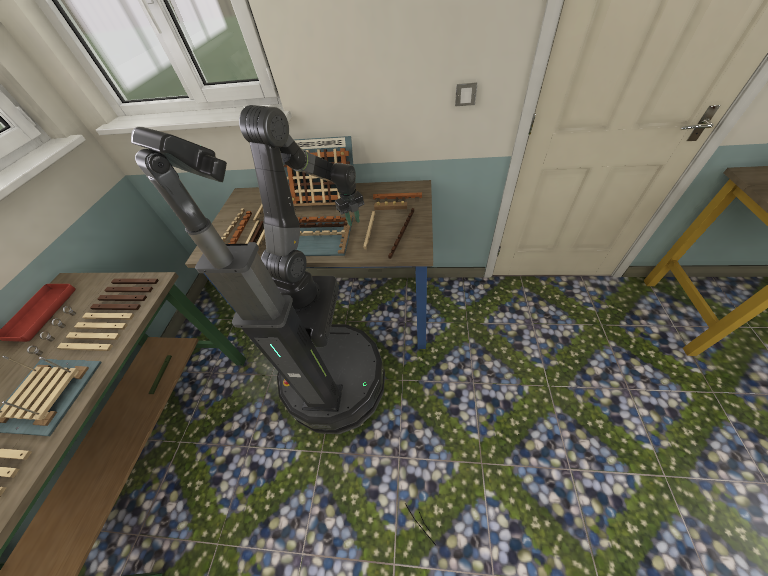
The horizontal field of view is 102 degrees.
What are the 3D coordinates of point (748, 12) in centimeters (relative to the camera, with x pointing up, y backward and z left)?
(96.0, -108.1, -127.0)

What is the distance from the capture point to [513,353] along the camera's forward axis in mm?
1836

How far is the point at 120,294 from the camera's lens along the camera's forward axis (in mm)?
1330

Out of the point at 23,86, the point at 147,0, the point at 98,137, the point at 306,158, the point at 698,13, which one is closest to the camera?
the point at 306,158

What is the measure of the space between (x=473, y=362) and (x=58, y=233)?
2.21m

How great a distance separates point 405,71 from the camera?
1.29 meters

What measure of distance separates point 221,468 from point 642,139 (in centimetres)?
259.3

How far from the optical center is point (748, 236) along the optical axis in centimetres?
178.7

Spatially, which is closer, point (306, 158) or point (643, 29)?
point (306, 158)

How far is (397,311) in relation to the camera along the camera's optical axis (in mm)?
2106

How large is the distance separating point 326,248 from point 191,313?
76.3cm

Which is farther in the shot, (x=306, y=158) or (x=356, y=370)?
(x=356, y=370)

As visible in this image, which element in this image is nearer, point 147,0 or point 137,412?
point 147,0

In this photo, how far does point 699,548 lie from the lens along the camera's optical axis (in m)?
1.24

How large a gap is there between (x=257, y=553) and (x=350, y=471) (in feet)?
1.64

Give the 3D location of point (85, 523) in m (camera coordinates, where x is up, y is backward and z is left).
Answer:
(-0.963, -1.269, 1.221)

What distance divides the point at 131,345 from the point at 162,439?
2.836 feet

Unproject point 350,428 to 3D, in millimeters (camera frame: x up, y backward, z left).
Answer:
(-714, -1576, 170)

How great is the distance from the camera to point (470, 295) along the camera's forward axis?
2.13 meters

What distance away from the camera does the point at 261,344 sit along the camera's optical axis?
1.00 metres

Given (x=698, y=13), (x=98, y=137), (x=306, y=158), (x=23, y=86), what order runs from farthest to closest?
(x=98, y=137) > (x=23, y=86) > (x=698, y=13) > (x=306, y=158)

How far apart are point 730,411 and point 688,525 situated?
0.64 m

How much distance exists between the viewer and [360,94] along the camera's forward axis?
1373 millimetres
